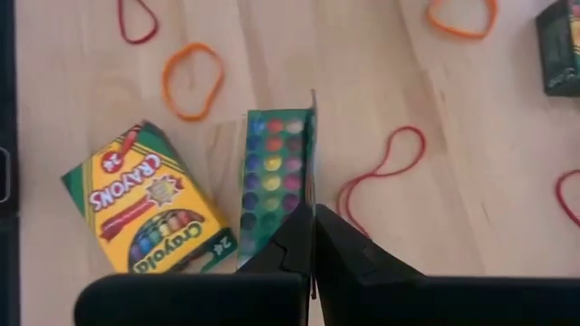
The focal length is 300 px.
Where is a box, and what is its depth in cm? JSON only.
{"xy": [156, 223], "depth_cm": 19.5}
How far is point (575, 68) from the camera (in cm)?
21.1
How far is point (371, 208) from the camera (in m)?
0.221
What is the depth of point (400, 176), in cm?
22.5
